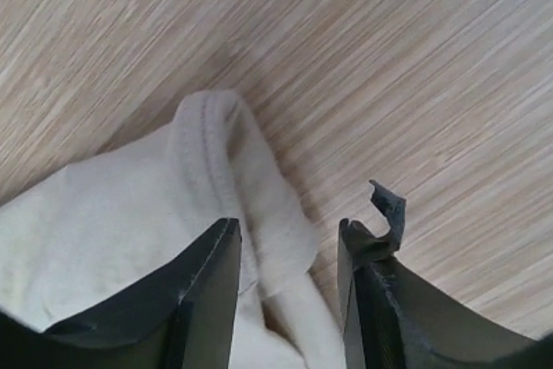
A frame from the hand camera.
**Find the left/right offset of the tan cloth seen at <118, 213> relative to the tips of the gripper. [mm] Tell me briefly.**
About 60mm to the left.

**How far past the fingertips, in the pointing direction, is the tan cloth seen at <118, 213>? [mm] Tell me briefly.**
Close to 27mm.

